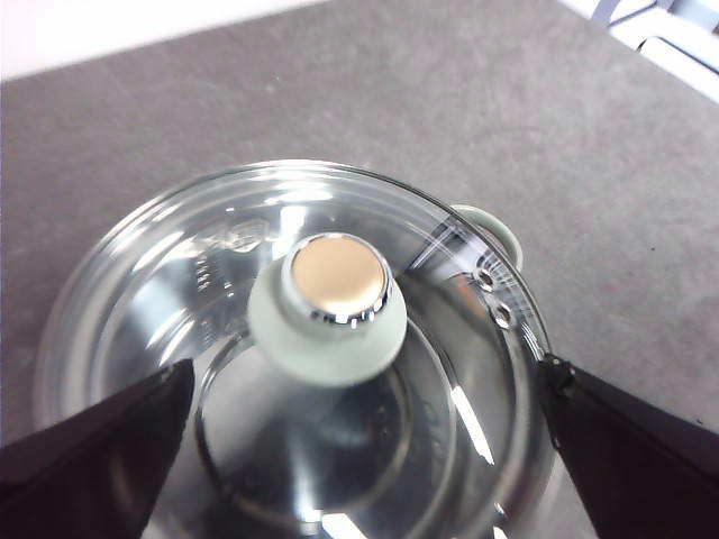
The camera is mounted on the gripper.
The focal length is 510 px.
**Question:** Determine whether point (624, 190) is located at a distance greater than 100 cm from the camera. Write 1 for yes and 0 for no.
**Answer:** 0

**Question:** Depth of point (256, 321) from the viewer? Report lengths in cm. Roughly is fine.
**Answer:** 22

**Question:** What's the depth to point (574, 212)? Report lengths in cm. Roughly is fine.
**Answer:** 55

